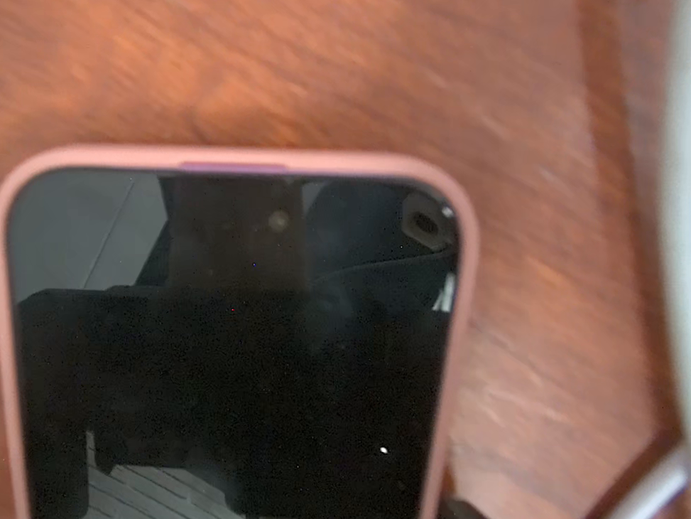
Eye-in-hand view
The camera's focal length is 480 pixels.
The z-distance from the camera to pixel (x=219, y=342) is 7.9 centimetres.
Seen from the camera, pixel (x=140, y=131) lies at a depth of 7.6 centimetres.
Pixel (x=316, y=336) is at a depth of 8.3 centimetres.
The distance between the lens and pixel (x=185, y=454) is 8.3 centimetres.
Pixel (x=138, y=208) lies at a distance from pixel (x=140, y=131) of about 1.4 centimetres.
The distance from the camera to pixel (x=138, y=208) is 7.0 centimetres.
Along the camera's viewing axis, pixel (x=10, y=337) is 7.0 centimetres out.
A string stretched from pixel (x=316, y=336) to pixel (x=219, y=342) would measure 1.6 centimetres.
